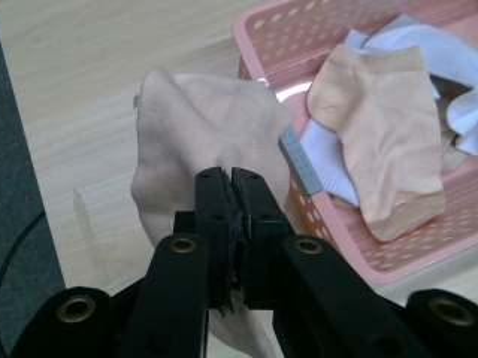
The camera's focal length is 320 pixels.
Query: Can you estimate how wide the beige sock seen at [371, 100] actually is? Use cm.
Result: Approximately 8.0 cm.
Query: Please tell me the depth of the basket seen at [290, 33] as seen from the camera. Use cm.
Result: Approximately 28.2 cm.
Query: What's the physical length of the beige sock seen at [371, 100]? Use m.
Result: Approximately 0.162 m.
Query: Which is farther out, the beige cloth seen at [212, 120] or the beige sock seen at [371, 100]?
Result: The beige sock.
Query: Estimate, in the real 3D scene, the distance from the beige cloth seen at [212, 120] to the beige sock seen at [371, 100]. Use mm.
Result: Approximately 188 mm.
